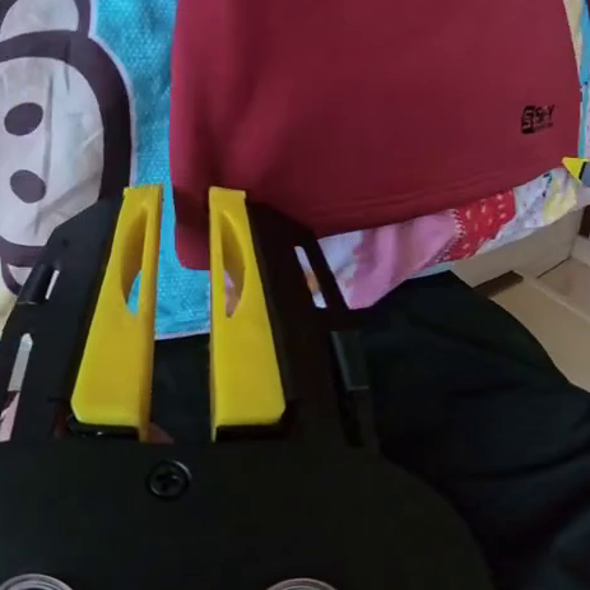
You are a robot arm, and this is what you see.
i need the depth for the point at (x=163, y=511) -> I'd estimate 49 mm.
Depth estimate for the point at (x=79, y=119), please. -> I'd estimate 140 mm.
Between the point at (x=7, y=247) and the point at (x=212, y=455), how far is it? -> My estimate is 175 mm.
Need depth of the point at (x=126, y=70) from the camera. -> Approximately 141 mm.
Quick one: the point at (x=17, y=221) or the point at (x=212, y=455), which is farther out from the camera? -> The point at (x=17, y=221), it's more distant.
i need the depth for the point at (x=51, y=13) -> Maybe 109 mm.
